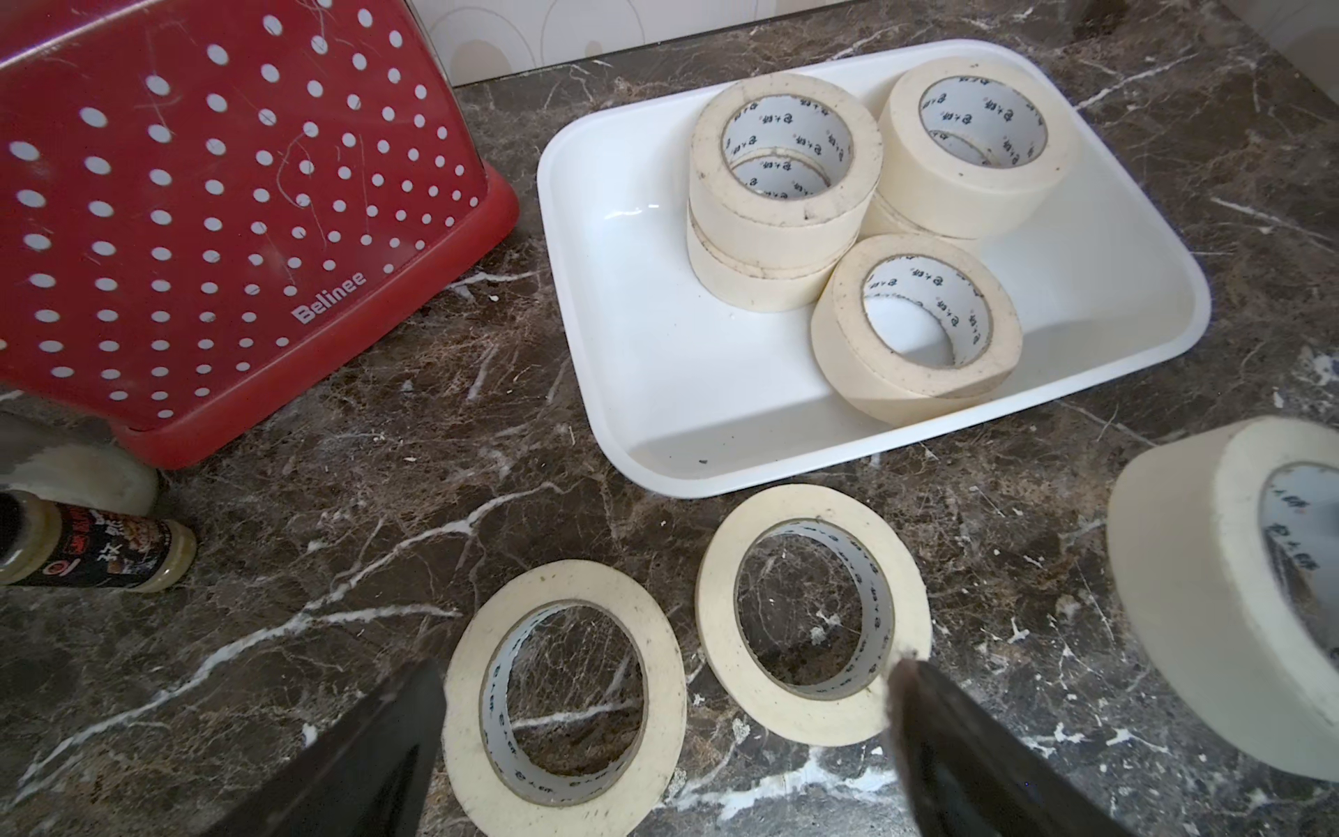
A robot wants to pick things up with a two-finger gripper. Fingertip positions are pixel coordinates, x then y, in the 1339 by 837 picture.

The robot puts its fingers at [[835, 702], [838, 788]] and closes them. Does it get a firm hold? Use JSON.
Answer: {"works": false, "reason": "finger_hits_object"}

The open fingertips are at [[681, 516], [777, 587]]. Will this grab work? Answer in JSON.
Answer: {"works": false, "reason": "blocked"}

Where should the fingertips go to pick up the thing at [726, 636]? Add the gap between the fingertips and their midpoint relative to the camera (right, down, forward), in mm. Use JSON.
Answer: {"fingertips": [[833, 626], [895, 682]], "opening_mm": 39, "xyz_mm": [106, 119, 252]}

